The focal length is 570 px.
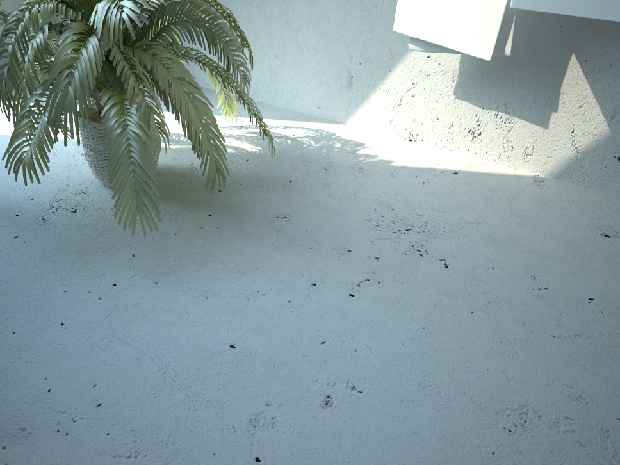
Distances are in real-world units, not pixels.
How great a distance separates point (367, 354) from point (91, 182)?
134 cm

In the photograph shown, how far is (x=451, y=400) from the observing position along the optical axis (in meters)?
1.31

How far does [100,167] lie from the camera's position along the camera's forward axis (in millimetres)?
2080

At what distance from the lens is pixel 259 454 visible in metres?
1.18

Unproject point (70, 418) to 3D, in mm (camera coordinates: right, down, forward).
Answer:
(-527, 409, 1251)

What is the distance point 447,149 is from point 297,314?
129 cm

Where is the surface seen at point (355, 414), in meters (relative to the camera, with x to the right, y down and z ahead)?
(0.10, 0.41, 1.27)

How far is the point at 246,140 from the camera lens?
257 centimetres

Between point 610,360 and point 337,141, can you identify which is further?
point 337,141

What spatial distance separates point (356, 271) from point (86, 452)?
89cm

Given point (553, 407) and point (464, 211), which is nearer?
point (553, 407)

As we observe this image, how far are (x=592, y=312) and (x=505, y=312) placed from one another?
0.81 ft

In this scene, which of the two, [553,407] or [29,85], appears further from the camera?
[29,85]

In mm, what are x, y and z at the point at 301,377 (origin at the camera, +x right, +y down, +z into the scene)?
(-19, 348, 1364)

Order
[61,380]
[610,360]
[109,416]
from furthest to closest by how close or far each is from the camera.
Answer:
[610,360] → [61,380] → [109,416]

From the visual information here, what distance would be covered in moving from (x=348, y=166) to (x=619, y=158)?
3.37 ft

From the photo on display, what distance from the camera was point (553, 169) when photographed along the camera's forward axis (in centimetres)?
229

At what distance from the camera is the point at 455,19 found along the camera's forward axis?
2.04 meters

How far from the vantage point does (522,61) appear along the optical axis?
2174mm

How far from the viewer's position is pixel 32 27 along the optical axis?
1604mm

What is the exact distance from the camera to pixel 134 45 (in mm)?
1878

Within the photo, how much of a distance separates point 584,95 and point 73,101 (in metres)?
1.76

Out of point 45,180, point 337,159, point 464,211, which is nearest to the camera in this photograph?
point 464,211
